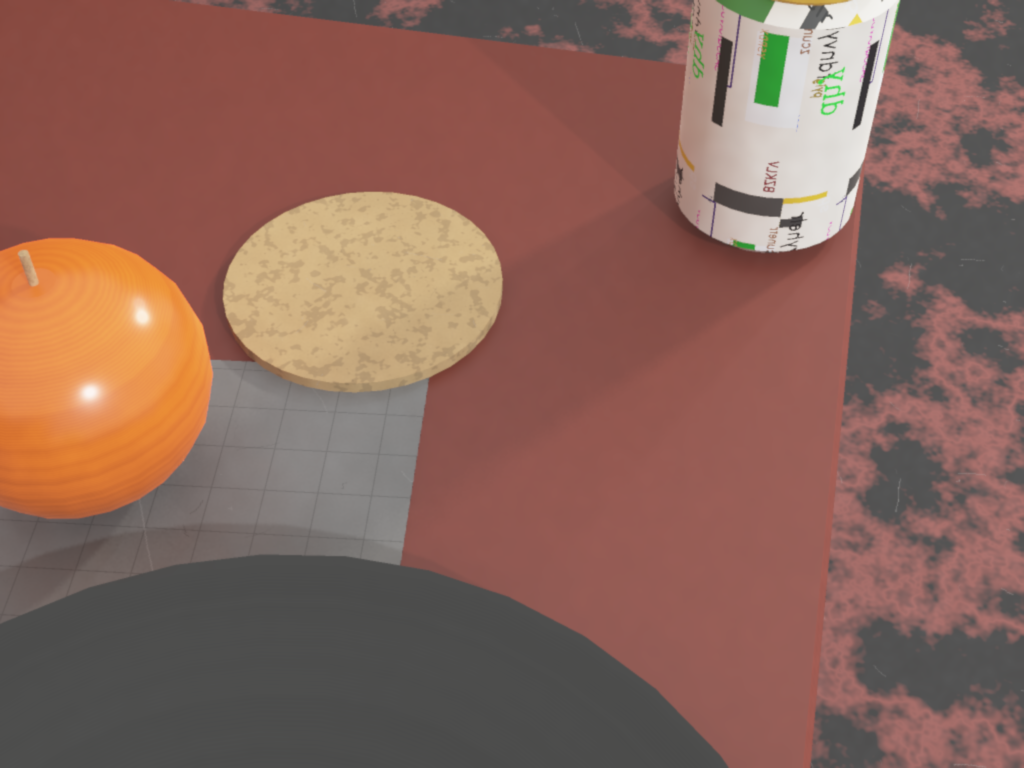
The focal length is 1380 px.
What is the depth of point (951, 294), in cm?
142.9
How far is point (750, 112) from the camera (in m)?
0.420
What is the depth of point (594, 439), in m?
0.411
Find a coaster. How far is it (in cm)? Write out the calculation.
Location: (363, 291)
Endpoints: (224, 292), (501, 292)
Size in pixels = 501 - 224 = 277 px
True size ≈ 9.0 cm
Distance = focal length × true size / size in pixels = 1380 × 9.0 / 277 = 44.8 cm
